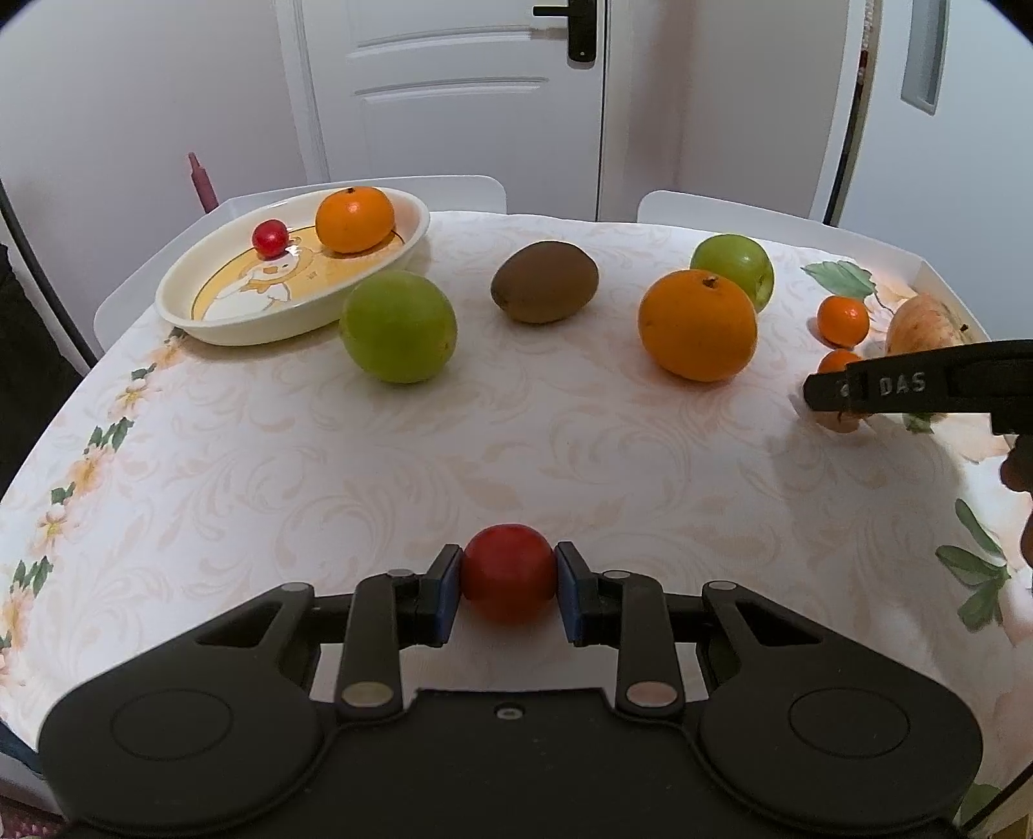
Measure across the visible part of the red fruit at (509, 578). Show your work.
Real size ≈ 3.1 cm
Edge pixels: (509, 524), (509, 625)
Size in pixels = 625 − 524 = 101 px
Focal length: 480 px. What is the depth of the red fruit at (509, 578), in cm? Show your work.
Distance from the camera = focal length × real size ÷ size in pixels = 480 × 3.1 ÷ 101 = 14.7 cm
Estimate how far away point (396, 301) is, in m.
0.201
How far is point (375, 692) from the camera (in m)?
0.061
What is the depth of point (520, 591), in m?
0.134
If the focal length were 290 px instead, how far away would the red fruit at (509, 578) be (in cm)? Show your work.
Distance from the camera = focal length × real size ÷ size in pixels = 290 × 3.1 ÷ 101 = 8.9 cm
